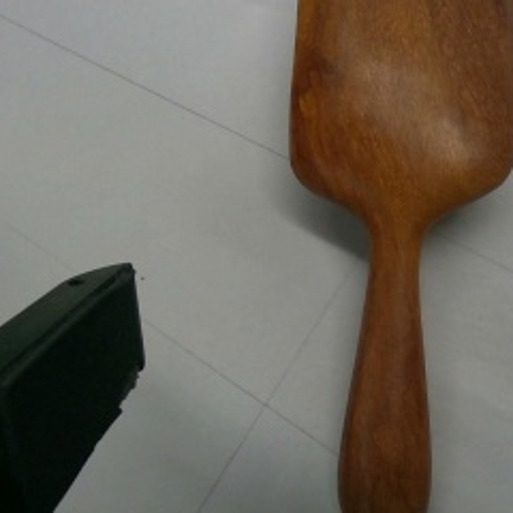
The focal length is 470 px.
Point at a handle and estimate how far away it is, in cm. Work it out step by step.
Pixel: (385, 452)
Edges: (353, 374), (424, 374)
Size in pixels = 424 - 353 = 71 px
Actual size ≈ 2.3 cm
Distance = focal length * actual size / size in pixels = 470 * 2.3 / 71 = 15.2 cm
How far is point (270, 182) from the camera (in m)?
0.20
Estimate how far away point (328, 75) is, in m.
0.17
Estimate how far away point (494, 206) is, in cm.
18.8
